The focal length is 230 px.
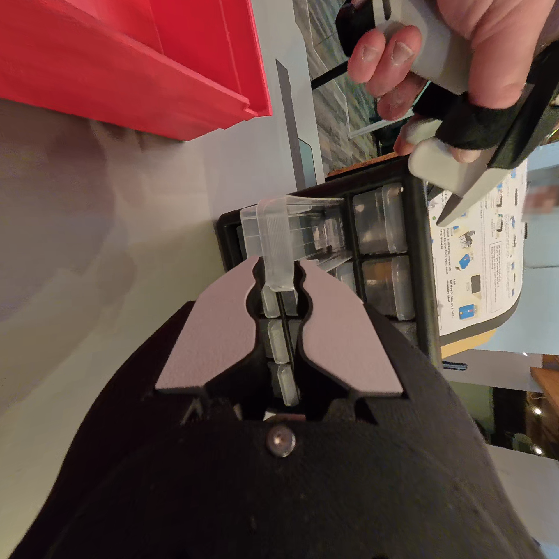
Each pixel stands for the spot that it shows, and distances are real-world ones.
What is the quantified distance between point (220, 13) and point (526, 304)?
5.068m

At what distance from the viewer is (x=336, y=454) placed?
47 mm

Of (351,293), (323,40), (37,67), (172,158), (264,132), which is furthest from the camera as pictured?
(323,40)

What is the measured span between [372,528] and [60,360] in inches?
7.94

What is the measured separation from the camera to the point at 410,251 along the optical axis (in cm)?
18.7

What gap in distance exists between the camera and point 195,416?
0.199ft

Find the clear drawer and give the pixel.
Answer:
(290, 233)

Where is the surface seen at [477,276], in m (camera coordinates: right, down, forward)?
(0.346, -0.005, 0.411)

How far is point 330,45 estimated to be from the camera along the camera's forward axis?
2.954m

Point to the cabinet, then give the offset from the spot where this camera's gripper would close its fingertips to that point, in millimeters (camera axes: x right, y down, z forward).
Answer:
(417, 242), offset (106, -19, 38)

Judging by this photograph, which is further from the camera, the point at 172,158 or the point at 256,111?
the point at 172,158

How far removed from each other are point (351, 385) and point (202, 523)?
43mm

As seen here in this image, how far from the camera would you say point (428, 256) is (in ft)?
0.599

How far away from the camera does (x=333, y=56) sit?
3.010 metres

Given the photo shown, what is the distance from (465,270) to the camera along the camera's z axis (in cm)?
40.5

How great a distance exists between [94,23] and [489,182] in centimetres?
22.8

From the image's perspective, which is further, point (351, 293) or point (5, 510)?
point (5, 510)

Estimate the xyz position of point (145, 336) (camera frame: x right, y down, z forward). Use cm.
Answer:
(-11.7, 5.0, 20.5)

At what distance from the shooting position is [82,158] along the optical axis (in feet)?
0.580
